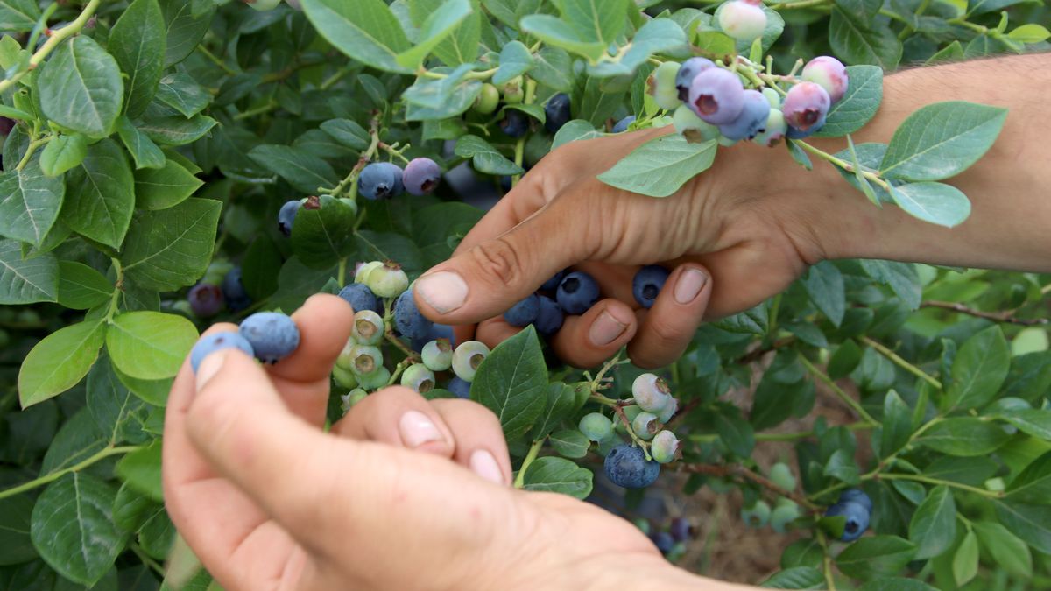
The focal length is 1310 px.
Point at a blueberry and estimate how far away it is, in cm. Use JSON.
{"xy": [217, 346], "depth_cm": 35.9}
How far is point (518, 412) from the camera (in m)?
0.422
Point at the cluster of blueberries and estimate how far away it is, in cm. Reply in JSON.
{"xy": [742, 108], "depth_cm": 37.1}
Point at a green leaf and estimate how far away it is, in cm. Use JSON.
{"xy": [941, 140], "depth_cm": 39.8}
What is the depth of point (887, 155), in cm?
40.3
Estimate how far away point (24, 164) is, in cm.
42.1
